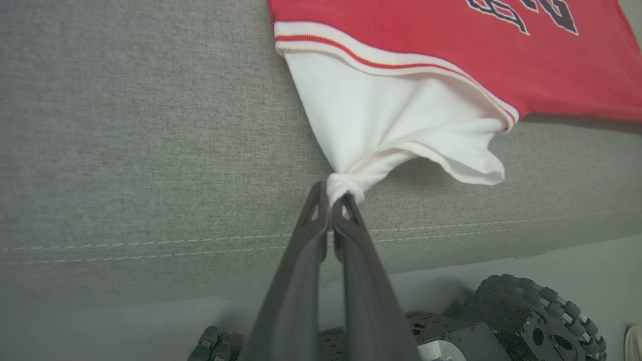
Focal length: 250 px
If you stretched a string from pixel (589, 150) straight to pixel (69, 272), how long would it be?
0.379 m
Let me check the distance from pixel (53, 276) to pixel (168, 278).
0.052 m
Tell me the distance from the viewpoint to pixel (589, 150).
0.208 m
